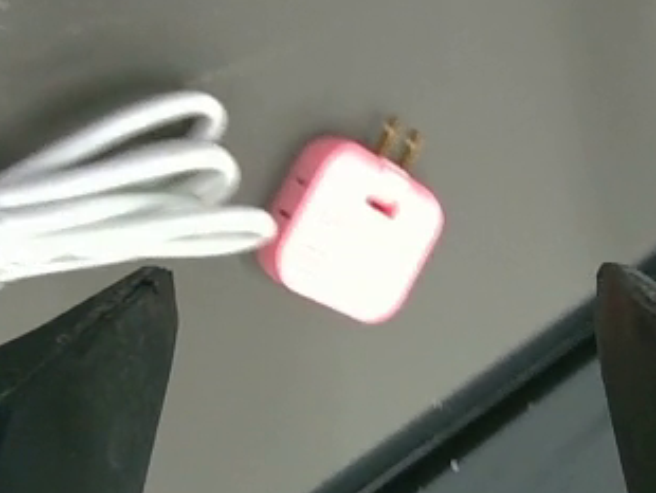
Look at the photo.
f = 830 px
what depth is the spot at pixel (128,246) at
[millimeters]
242 millimetres
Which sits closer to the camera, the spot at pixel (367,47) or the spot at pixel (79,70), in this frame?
The spot at pixel (79,70)
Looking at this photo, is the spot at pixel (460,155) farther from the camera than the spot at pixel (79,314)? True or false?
True
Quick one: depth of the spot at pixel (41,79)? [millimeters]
237 millimetres
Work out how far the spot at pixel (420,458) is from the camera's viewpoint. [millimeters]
401 millimetres
